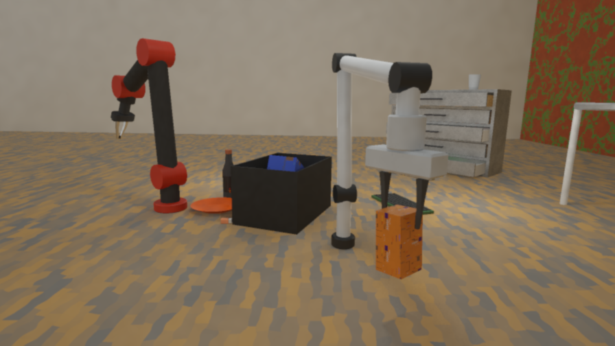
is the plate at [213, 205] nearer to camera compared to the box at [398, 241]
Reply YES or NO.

NO

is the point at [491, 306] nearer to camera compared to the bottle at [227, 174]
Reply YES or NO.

YES

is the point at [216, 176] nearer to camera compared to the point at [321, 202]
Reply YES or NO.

NO

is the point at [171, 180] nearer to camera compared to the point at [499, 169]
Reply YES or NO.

YES

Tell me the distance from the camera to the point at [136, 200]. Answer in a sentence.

The depth of the point at [136, 200] is 1.64 m.

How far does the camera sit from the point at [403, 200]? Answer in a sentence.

The point at [403, 200] lies at roughly 1.64 m from the camera.

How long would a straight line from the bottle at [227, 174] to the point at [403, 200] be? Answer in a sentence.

In the real scene, the bottle at [227, 174] and the point at [403, 200] are separated by 0.80 m, point to point.

